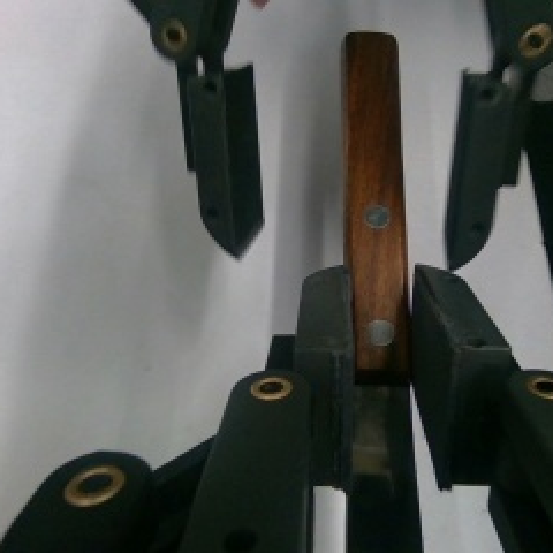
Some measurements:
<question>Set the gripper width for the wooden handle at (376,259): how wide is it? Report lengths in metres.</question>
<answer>0.012 m</answer>
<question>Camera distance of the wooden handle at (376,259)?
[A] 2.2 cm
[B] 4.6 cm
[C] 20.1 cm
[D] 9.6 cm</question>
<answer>D</answer>
